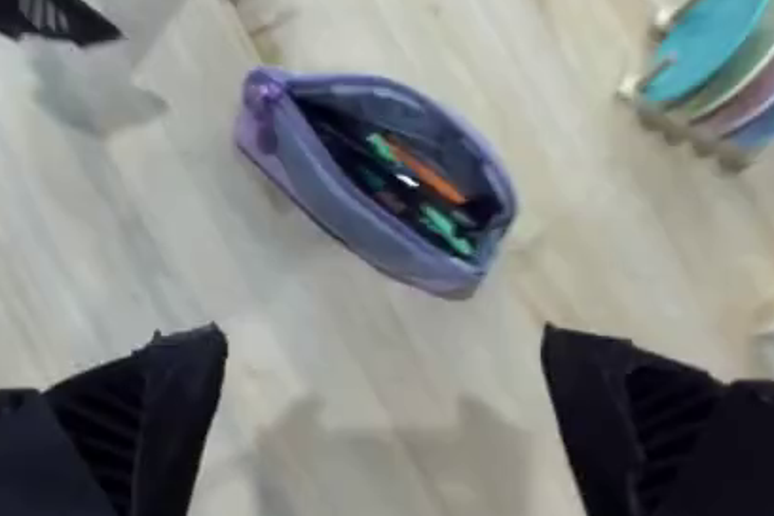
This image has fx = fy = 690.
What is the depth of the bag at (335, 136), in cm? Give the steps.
Actual size ≈ 21.4 cm
Endpoints: (248, 75), (498, 250)
Size in the image = √((498 − 248)² + (250 − 75)²) = 305 px
Distance from the camera = focal length × actual size ÷ size in the image = 690 × 21.4 ÷ 305 = 48.4 cm
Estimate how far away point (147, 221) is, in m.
0.525
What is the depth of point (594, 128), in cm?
56.8
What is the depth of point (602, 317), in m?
0.548
